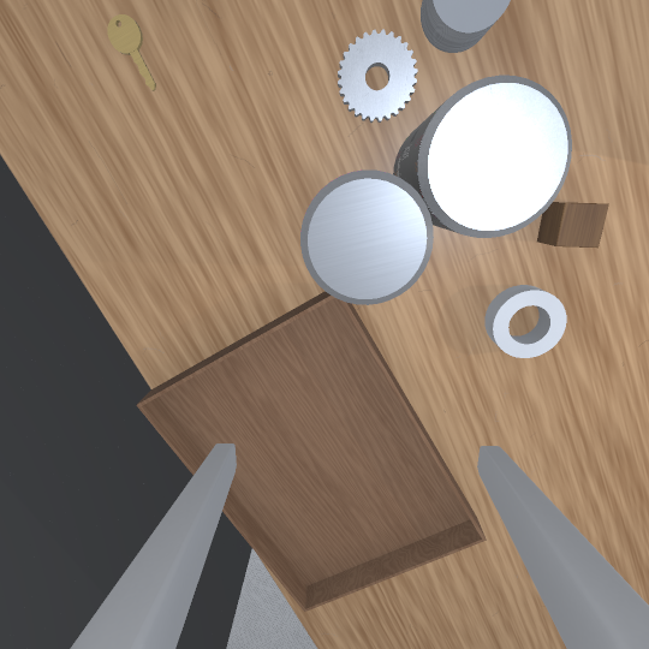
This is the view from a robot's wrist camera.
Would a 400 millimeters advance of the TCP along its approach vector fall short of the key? No
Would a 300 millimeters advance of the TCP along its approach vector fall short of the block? No
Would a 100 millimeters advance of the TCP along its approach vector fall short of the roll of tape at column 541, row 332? Yes
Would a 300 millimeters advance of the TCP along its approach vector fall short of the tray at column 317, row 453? No
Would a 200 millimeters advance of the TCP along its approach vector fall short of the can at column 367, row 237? No
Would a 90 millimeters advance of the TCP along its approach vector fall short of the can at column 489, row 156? Yes
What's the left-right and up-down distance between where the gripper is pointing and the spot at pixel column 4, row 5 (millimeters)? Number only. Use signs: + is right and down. [-233, -197]
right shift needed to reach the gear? Yes
